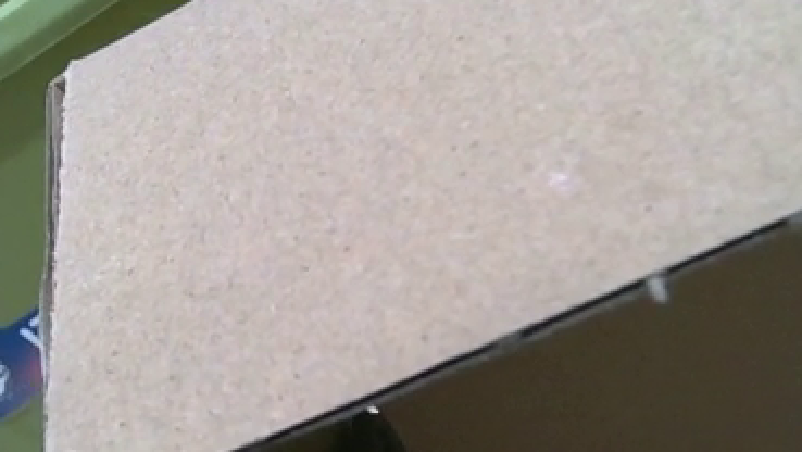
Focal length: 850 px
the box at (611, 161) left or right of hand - Right
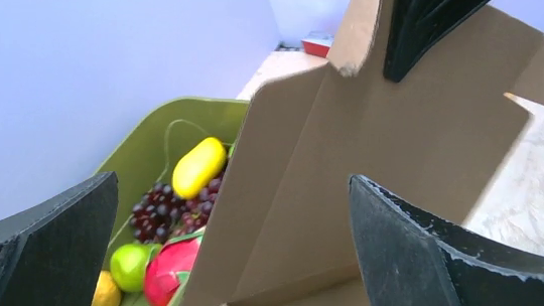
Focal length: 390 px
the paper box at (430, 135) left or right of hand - Right
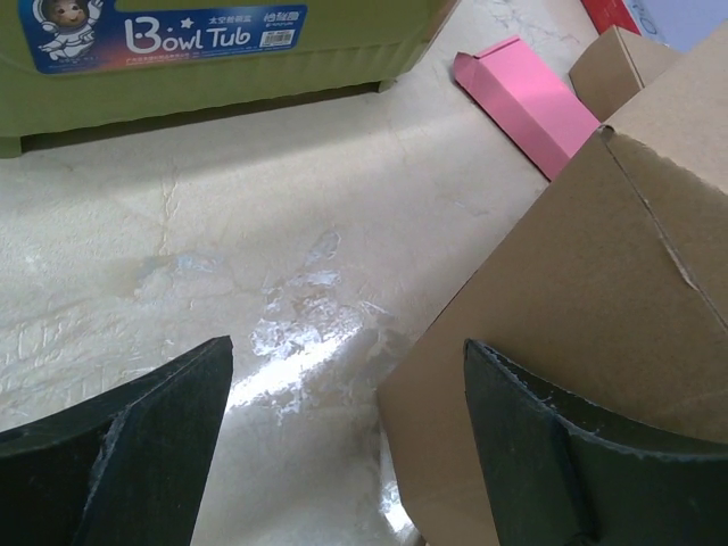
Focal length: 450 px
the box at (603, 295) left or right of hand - Right
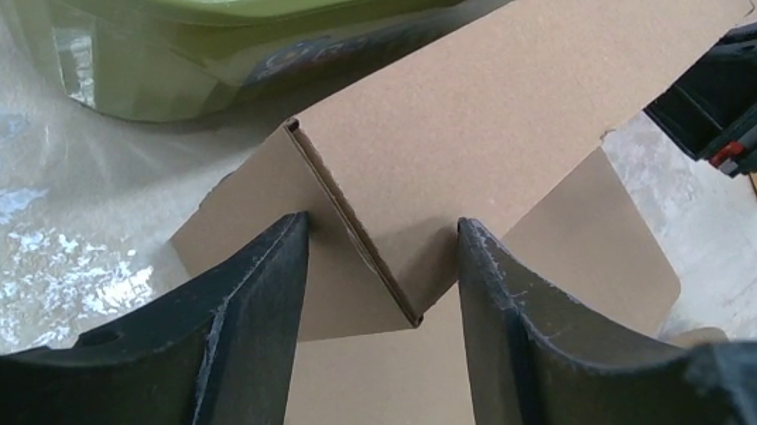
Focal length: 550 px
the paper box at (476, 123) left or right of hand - Right
